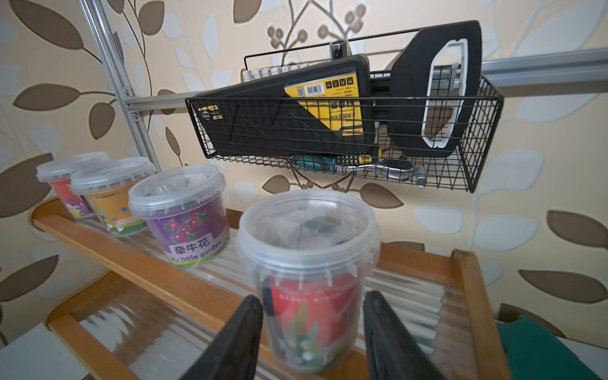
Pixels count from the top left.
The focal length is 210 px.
Distance of the point at (245,214) relative to the point at (518,129)? No need to be exact. Answer in a sentence. Measured in 3D, the distance from the point at (518,129) to the point at (245,214) is 395 millimeters.
The point at (96,282) — depth? No need to be exact. Answer in a sentence. The picture puts the point at (96,282) at a depth of 349 millimeters.
How far does the point at (168,244) lie from the point of view of this shot? No need to be exact. Answer in a sentence. The estimated depth of the point at (168,244) from the camera is 168 millimeters.
camera distance: the point at (338,355) less than the point at (398,124)? Reply YES or NO. YES
Need depth of the point at (518,129) from the camera. No need to be exact. Answer in a sentence. In this image, the depth of the point at (518,129) is roughly 302 millimeters.
Ranking the point at (245,214) and the point at (397,15) by distance from the camera, which comes out farther? Answer in a sentence. Between the point at (245,214) and the point at (397,15), the more distant from the lens is the point at (397,15).
Measure the point at (96,282) to the point at (397,15), straight line. No need to be exact. Answer in a sentence. The distance of the point at (96,282) from the point at (397,15) is about 615 millimeters.
